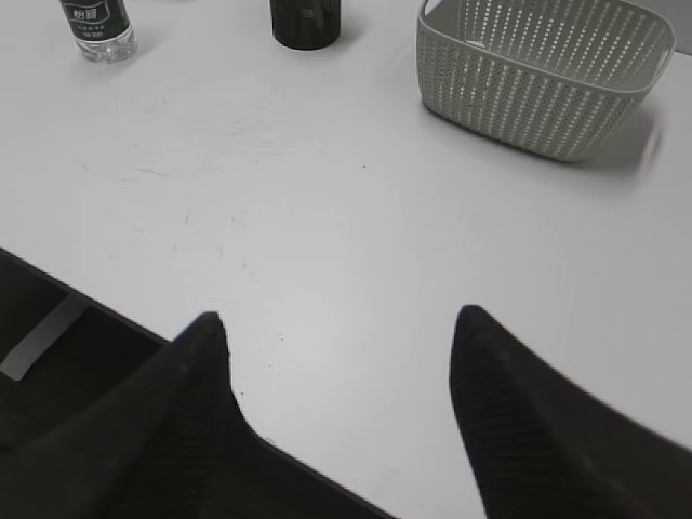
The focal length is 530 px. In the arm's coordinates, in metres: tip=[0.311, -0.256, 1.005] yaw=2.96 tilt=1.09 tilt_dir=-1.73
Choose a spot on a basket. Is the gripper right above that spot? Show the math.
Basket: at (541, 87)
Going straight down, the gripper lands: below the image
Error right in the image ≈ 0.158 m
Error up in the image ≈ 0.302 m
Image right, in the arm's axes = (cos(yaw), sin(yaw)) = (cos(2.96), sin(2.96)) = (-0.984, 0.181)
Image up, in the arm's axes = (-sin(yaw), cos(yaw)) = (-0.181, -0.984)
Move = error right × image right + error up × image up = 0.158 × (-0.984, 0.181) + 0.302 × (-0.181, -0.984) = (-0.210, -0.269) m
New position = tip + move = (0.311, -0.256) + (-0.210, -0.269) = (0.101, -0.525) m
Distance to move = √((-0.210)² + (-0.269)²) = 0.341 m
Lined up (within 0.02 m)? 0.341 ≥ 0.02, so no
